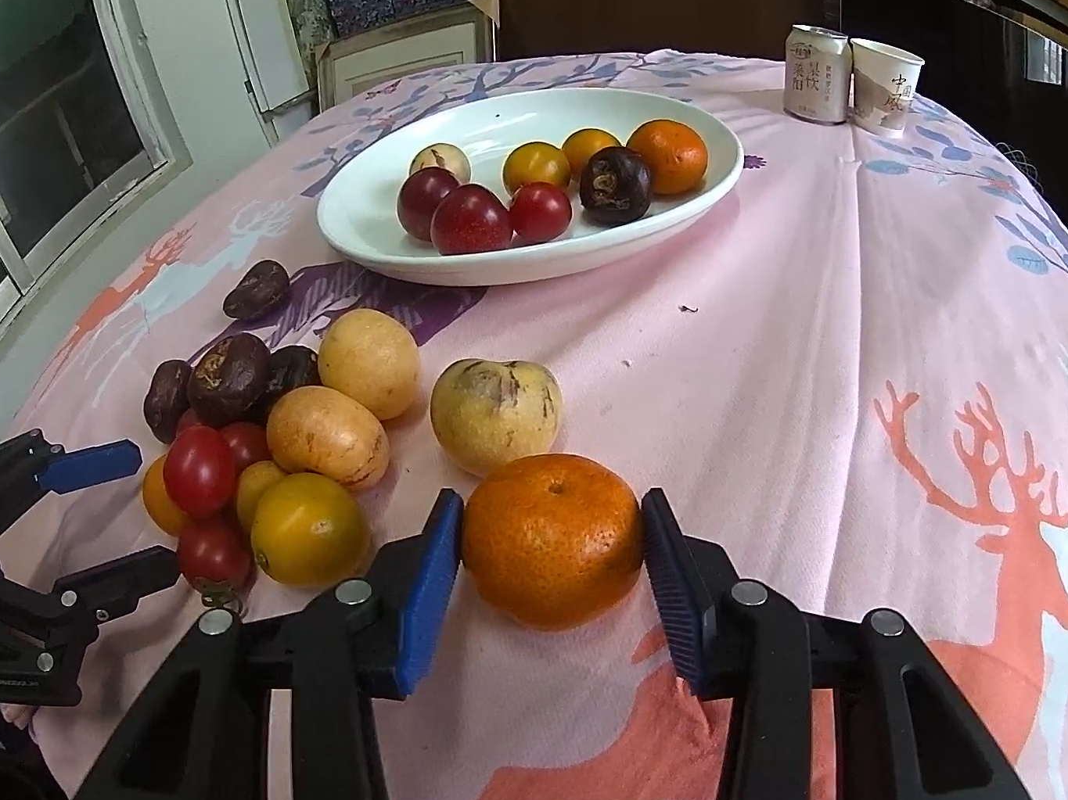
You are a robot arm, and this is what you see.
The orange seen at <552, 525> and the tan speckled fruit seen at <492, 413> are 43 millimeters apart.
The width of the orange seen at <552, 525> is 43 millimeters.
